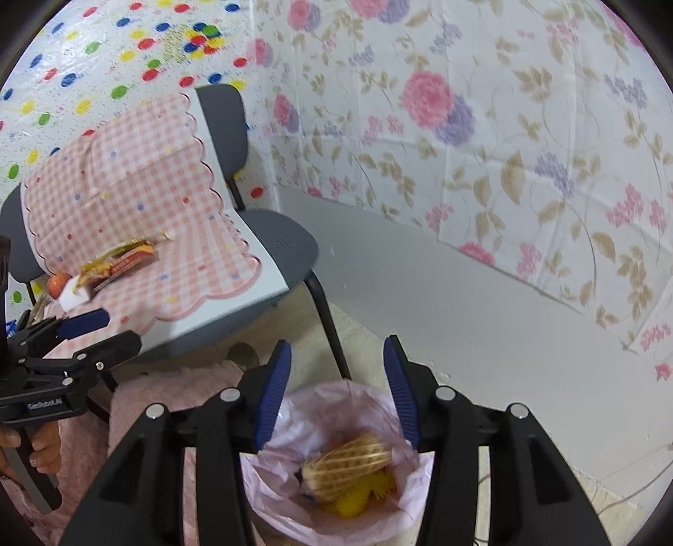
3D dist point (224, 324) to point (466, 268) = 433 millimetres
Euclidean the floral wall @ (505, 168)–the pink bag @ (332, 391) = 450 millimetres
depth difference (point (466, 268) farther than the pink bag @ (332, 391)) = 70 millimetres
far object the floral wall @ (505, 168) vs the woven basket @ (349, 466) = the woven basket
